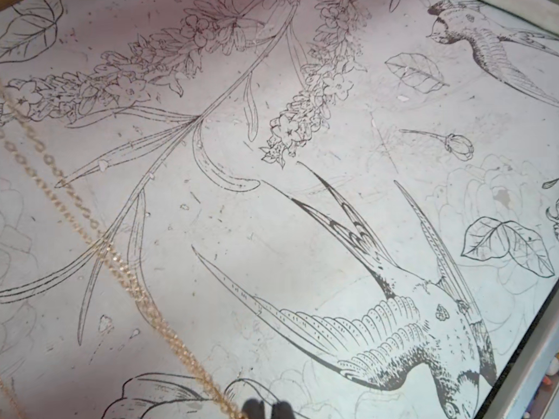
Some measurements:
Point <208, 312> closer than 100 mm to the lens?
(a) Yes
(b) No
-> (b)
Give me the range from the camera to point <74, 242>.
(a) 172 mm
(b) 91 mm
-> (a)
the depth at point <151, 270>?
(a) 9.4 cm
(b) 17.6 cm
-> (b)
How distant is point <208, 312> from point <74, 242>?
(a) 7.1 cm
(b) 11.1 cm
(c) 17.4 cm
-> (a)
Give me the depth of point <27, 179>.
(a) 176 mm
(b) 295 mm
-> (a)
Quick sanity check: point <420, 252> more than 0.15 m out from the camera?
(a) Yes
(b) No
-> (a)
